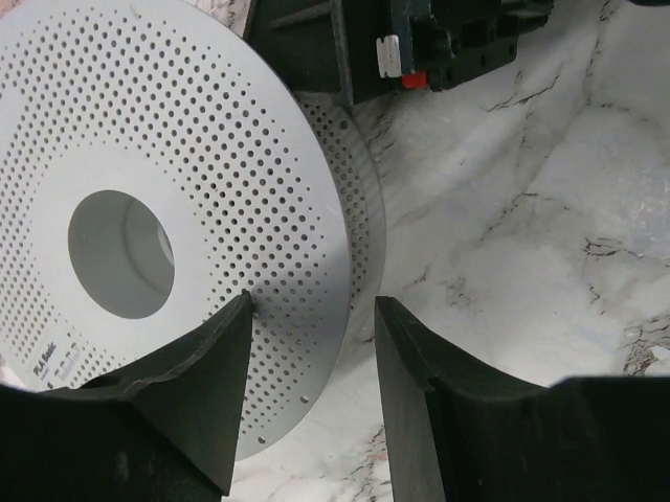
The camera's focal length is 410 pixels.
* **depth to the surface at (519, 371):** 19 cm.
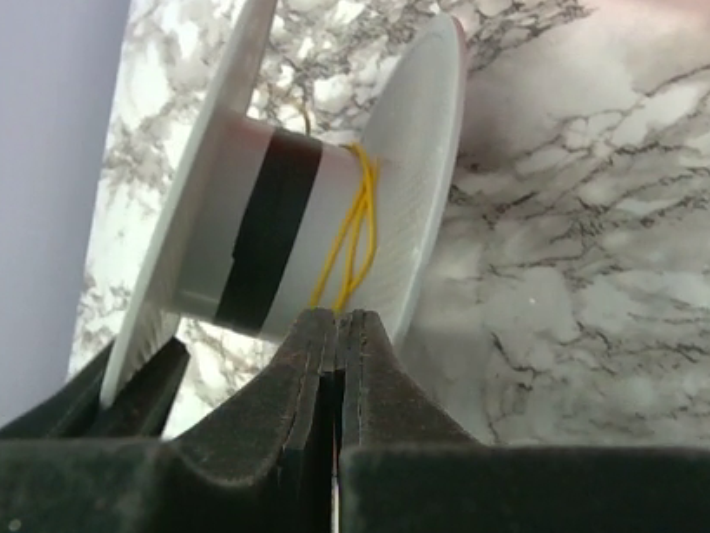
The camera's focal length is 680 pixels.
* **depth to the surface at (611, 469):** 3 cm.
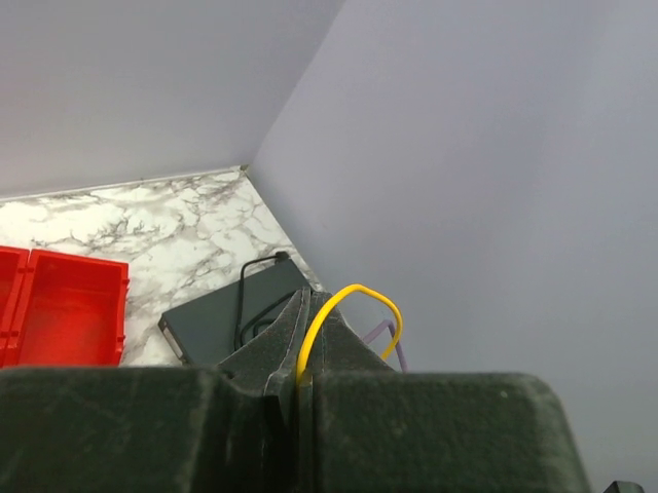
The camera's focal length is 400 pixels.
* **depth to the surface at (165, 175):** 83 cm.
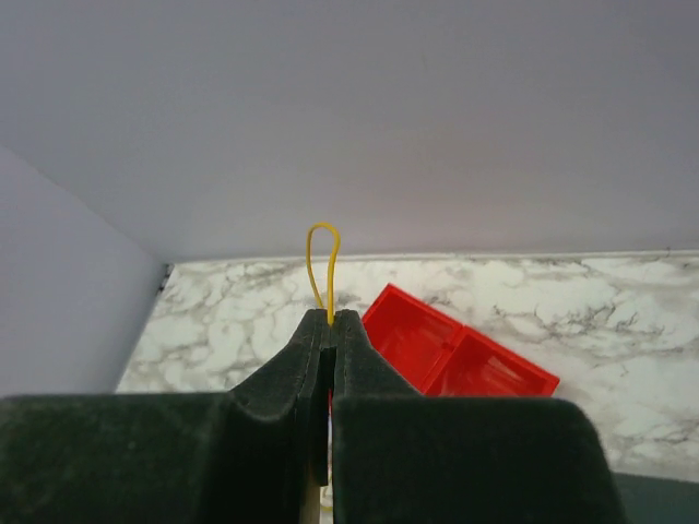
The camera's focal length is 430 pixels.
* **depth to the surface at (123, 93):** 53 cm.
